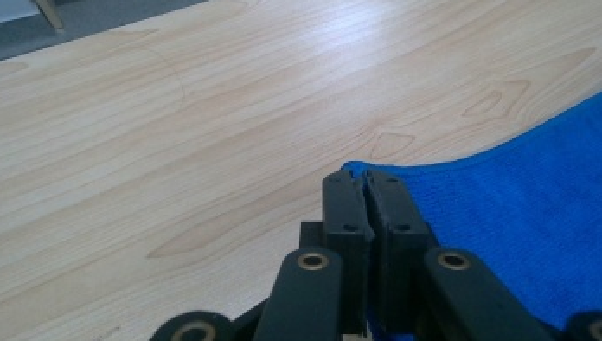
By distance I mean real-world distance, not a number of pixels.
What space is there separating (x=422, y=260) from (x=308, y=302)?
26mm

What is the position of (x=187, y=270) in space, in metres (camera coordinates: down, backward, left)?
(0.047, -0.177, 0.053)

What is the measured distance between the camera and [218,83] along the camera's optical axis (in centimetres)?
24.7

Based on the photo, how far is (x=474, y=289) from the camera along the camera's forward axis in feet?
0.202

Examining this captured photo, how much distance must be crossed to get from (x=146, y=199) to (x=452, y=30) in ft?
0.793

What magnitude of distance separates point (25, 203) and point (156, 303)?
0.305 ft

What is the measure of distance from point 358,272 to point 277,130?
6.04 inches

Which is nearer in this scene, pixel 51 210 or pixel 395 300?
pixel 395 300

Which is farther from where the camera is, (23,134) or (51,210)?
(23,134)

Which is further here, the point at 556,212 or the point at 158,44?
the point at 158,44

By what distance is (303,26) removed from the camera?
280 mm

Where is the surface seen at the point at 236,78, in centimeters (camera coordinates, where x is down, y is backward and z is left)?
(-6.0, -25.0, 4.2)

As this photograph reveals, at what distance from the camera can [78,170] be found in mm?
210

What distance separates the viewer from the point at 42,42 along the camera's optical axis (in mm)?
1164

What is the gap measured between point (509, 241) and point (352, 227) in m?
0.135

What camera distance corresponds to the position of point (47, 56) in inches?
10.34

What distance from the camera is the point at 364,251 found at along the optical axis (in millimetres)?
80

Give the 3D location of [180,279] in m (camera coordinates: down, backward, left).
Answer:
(0.050, -0.175, 0.055)

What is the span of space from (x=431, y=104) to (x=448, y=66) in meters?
0.041

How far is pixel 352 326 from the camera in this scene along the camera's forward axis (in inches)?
3.14

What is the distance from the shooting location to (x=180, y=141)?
0.723ft

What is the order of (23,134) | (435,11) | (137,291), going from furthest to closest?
(435,11) → (23,134) → (137,291)

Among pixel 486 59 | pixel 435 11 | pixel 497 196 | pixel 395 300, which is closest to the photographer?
pixel 395 300
